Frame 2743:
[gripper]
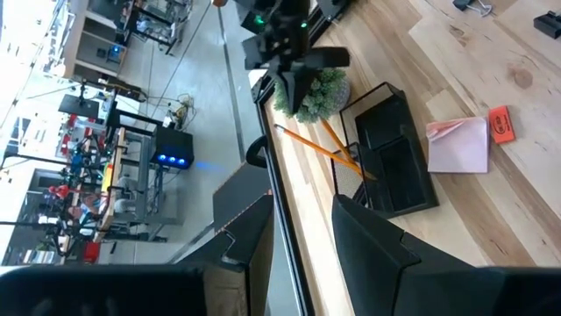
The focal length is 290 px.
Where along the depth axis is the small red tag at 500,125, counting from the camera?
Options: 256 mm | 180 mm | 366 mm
366 mm
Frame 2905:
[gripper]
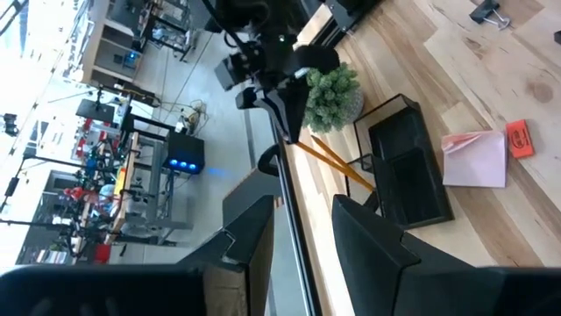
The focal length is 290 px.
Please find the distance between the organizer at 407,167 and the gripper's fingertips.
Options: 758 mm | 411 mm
411 mm
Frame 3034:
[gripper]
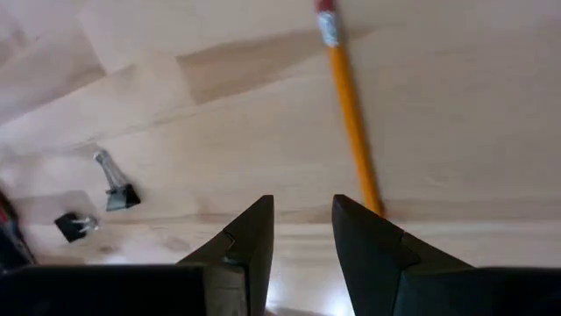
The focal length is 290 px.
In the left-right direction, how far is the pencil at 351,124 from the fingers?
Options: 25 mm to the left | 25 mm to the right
25 mm to the right
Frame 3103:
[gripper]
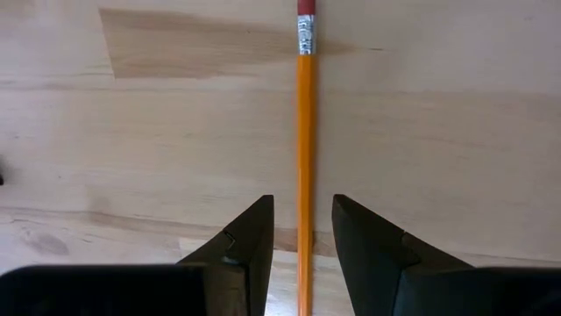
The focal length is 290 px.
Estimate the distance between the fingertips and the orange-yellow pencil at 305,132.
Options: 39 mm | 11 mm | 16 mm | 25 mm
39 mm
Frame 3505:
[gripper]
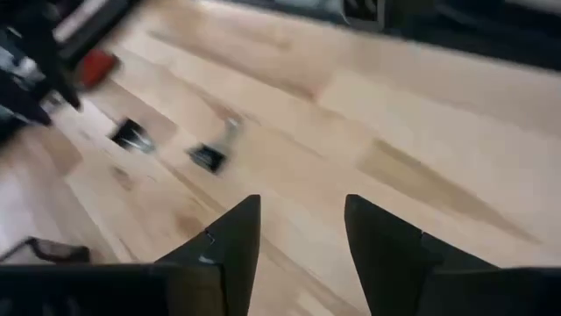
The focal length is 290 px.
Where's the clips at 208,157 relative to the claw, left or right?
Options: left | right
left
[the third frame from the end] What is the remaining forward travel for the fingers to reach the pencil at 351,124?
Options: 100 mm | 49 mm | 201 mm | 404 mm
49 mm
